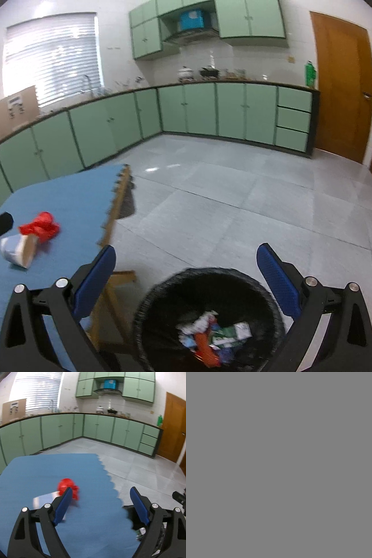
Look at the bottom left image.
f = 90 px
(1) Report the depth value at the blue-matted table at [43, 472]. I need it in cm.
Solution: Approximately 31.9 centimeters.
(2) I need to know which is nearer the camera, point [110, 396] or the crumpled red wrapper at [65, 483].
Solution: Pretty sure it's the crumpled red wrapper at [65, 483].
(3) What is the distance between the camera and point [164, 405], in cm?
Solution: 135.8 centimeters, roughly.
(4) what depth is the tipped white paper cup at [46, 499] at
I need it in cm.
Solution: Somewhere near 18.0 centimeters.
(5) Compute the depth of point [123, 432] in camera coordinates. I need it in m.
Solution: 1.890 meters.
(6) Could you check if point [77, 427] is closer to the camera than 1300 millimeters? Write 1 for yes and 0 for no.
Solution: 0
